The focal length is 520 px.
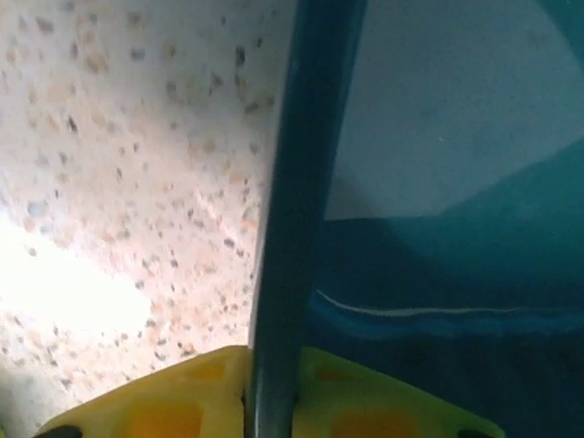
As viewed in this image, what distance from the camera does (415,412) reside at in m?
0.07

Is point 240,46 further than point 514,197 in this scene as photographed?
No

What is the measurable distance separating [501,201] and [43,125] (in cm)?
11.2

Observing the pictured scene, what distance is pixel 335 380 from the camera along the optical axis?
77 millimetres

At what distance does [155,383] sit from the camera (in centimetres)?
7.4

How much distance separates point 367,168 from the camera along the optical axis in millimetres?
121

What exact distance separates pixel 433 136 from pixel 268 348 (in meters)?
0.08

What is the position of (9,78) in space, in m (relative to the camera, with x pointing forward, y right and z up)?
(0.089, -0.052, 0.026)

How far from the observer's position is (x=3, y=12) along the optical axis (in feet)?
0.27

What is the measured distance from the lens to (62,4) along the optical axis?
0.281ft

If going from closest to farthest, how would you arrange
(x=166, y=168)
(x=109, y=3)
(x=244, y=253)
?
(x=109, y=3) < (x=166, y=168) < (x=244, y=253)

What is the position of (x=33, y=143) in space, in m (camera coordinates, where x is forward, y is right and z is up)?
(0.097, -0.051, 0.015)

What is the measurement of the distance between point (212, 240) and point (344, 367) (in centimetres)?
5.5

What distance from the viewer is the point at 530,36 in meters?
0.11

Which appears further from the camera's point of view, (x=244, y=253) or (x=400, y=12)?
(x=244, y=253)

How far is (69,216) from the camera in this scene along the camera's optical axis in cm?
10.9

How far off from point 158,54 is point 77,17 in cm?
1.6
